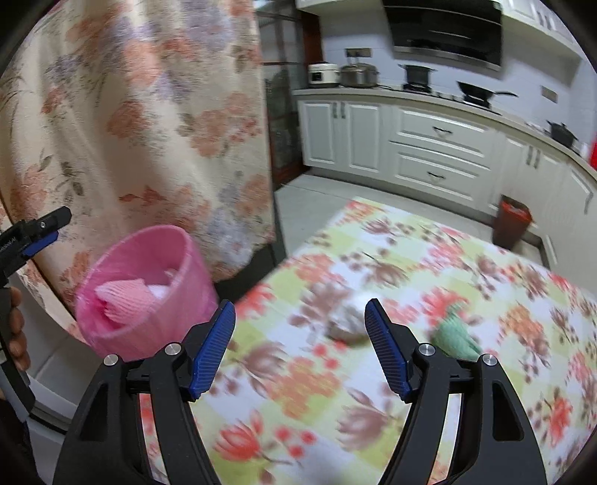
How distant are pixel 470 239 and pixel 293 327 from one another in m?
0.365

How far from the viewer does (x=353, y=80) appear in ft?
4.479

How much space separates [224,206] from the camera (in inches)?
21.21

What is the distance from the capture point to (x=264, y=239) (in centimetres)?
70.3

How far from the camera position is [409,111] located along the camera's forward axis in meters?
1.189

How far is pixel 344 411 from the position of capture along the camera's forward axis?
190mm

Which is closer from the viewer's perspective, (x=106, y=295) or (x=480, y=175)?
(x=106, y=295)

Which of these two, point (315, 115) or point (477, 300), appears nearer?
point (477, 300)

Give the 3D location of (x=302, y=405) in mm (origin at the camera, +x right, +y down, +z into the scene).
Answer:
(2, 167, 200)

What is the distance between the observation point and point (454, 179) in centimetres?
126.2

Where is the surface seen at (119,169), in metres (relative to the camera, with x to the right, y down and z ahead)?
(-0.331, -0.141, 0.306)

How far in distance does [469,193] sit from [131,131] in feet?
5.720

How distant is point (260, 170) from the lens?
59.9 centimetres

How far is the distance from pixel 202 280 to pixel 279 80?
2.007 metres

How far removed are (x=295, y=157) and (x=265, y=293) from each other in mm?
2033

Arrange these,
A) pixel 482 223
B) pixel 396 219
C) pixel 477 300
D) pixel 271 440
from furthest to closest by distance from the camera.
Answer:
1. pixel 482 223
2. pixel 396 219
3. pixel 477 300
4. pixel 271 440

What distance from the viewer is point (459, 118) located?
1.006m

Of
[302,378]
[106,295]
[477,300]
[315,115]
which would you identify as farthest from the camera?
[315,115]

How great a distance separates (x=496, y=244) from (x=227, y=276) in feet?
5.231

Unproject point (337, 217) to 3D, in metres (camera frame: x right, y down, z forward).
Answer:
(0.074, -0.058, 0.447)

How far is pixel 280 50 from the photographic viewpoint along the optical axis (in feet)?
4.768

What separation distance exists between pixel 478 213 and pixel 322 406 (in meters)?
1.696

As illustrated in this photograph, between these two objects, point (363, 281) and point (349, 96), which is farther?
point (349, 96)
